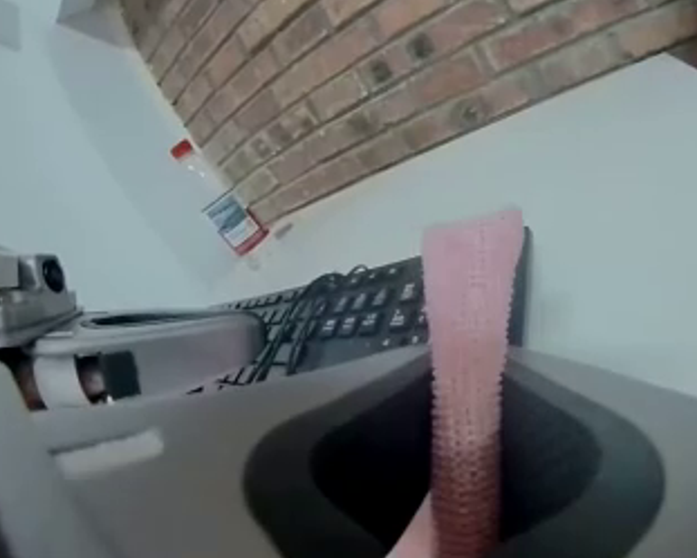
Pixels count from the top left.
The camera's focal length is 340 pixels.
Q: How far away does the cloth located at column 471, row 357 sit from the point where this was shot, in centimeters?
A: 8.4
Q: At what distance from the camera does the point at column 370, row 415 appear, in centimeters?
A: 7.6
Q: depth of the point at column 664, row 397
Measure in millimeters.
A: 55
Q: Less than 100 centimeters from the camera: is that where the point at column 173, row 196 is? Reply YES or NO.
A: YES
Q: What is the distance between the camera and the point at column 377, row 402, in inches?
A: 3.1
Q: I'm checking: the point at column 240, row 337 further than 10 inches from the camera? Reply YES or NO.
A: NO
